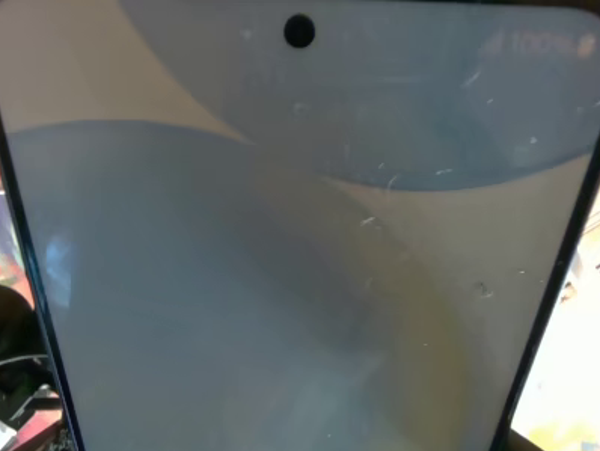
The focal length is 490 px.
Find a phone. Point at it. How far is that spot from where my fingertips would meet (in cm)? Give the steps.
Where the fingertips would meet: pixel (284, 445), depth ≈ 9.5 cm
Phone: pixel (303, 171), depth ≈ 6.0 cm
Forward = object depth - fingertip depth = 6.0 - 9.5 = -3.5 cm
Right of the fingertips ≈ 0.3 cm
Down from the fingertips ≈ -4.6 cm
Straight-line distance = √(forward² + right² + down²) = √((-3.5)² + 0.3² + (-4.6)²) = 5.8 cm
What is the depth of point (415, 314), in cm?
6.9
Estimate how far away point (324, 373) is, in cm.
7.6
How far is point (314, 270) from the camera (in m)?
0.07
